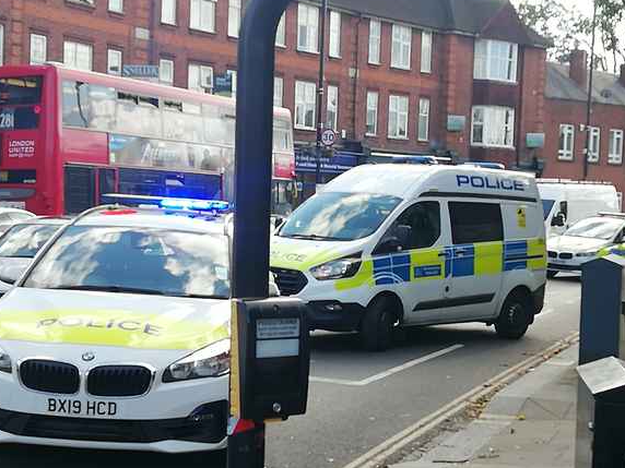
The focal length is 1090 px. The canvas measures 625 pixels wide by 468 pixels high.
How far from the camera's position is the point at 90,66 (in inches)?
1519

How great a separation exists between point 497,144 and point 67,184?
35.4 metres

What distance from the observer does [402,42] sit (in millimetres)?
51713

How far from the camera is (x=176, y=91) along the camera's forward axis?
2501 centimetres

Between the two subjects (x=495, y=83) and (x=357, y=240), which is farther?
(x=495, y=83)

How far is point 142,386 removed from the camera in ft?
21.7

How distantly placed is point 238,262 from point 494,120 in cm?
5134

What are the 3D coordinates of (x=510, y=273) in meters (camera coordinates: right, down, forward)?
(2.66, 0.53, 14.61)

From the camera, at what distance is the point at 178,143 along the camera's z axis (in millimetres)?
24880

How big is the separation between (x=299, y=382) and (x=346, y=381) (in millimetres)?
7193

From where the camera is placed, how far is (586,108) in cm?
6077

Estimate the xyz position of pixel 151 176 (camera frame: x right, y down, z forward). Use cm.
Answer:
(-350, -126, 2389)

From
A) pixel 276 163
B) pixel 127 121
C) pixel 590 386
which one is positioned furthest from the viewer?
pixel 276 163

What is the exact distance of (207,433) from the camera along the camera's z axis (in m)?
6.80

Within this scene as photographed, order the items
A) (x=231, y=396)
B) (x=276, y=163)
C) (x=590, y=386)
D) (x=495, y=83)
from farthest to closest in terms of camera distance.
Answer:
(x=495, y=83), (x=276, y=163), (x=231, y=396), (x=590, y=386)

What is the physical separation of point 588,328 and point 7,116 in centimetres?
1706

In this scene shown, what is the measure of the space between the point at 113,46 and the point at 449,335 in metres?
27.1

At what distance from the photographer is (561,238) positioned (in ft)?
87.2

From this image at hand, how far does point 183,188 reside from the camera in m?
25.1

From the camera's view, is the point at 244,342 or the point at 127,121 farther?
the point at 127,121

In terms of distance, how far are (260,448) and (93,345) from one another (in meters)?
3.02

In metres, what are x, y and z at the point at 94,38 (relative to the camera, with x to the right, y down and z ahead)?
(-7.58, -6.81, 38.44)

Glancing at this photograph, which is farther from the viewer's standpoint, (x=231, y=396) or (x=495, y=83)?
(x=495, y=83)
